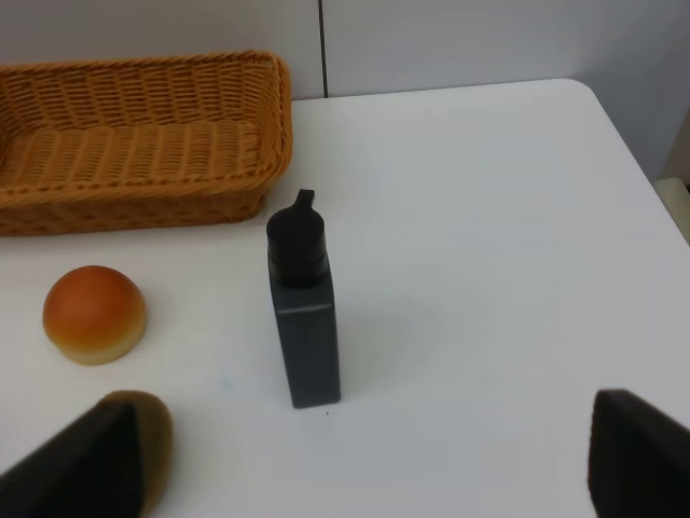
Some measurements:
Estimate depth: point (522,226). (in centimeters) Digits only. 54.9
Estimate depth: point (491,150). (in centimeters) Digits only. 62.1
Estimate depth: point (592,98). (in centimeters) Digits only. 67.7
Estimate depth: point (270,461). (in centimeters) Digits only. 40.7
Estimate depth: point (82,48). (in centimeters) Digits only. 63.5
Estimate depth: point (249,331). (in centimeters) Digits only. 47.7
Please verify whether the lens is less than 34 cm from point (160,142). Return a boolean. false
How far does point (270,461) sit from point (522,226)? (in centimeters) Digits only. 28.4
